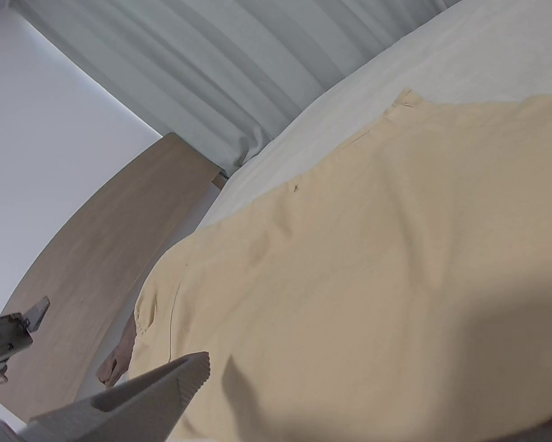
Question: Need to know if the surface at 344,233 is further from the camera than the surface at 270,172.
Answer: No.

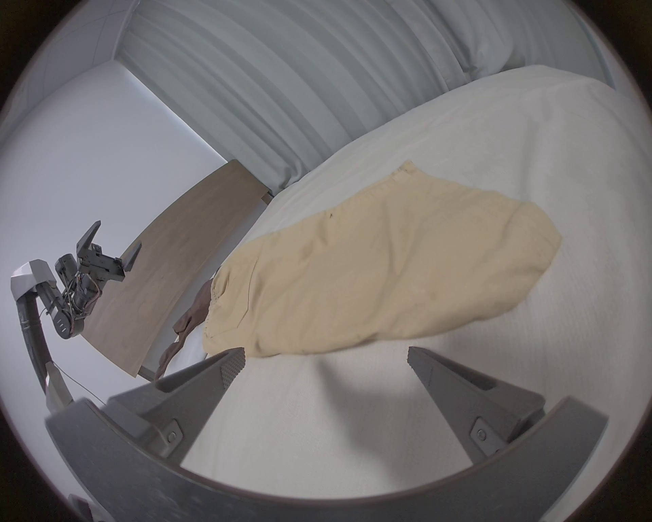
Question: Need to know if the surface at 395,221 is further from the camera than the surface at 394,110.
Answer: No.

